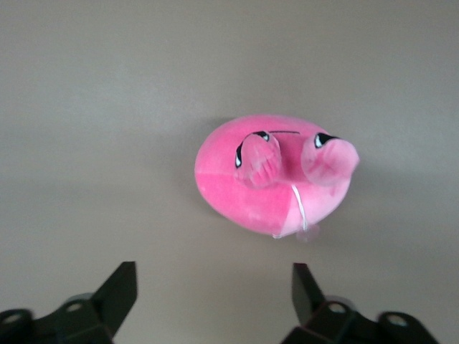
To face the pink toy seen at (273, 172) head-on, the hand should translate 0.045 metres right and 0.059 metres up.
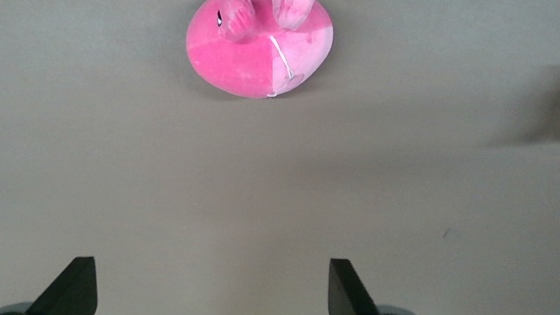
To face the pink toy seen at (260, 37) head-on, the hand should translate 0.036 metres right and 0.146 metres up.
